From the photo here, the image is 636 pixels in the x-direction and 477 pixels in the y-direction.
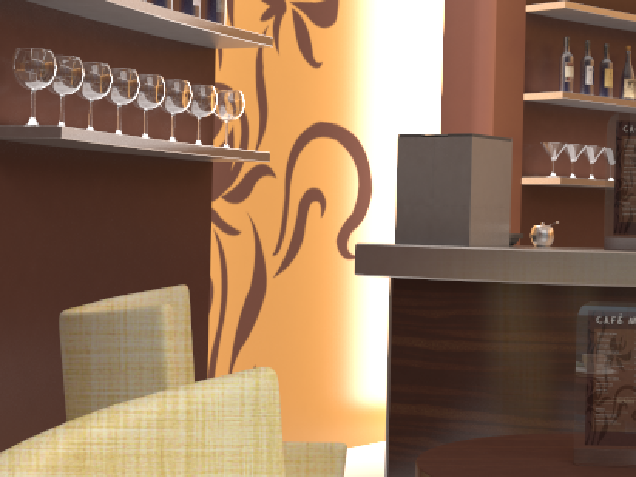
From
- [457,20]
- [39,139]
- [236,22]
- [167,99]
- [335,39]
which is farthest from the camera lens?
[457,20]

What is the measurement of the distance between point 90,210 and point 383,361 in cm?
304

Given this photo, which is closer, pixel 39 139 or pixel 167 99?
pixel 39 139

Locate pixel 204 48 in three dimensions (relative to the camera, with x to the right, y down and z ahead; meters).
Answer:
(-0.42, -0.70, 5.10)

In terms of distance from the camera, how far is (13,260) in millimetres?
4115

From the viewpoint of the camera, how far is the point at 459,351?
4.04 m

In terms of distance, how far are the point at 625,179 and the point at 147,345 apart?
213 centimetres

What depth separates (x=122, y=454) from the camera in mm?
1216

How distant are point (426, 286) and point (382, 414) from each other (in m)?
3.26

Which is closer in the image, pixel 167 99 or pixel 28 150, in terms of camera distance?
pixel 28 150

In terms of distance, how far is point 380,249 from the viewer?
13.5 ft

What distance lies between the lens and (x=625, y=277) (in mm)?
3832

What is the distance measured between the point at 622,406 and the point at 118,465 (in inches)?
69.7

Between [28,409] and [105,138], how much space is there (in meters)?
0.86

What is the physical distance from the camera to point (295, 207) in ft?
22.0

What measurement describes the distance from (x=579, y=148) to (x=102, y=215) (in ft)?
10.1

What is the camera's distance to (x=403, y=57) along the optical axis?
732 centimetres

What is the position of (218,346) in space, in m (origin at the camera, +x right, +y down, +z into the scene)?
(-0.45, 0.49, 6.32)

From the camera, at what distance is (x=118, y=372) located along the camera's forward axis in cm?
241

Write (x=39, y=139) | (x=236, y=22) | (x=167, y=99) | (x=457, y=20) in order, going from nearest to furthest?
(x=39, y=139) → (x=167, y=99) → (x=236, y=22) → (x=457, y=20)

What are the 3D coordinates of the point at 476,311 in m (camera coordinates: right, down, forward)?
(0.47, 0.21, 4.01)

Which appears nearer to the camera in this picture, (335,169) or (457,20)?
(335,169)

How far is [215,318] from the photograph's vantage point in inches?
248
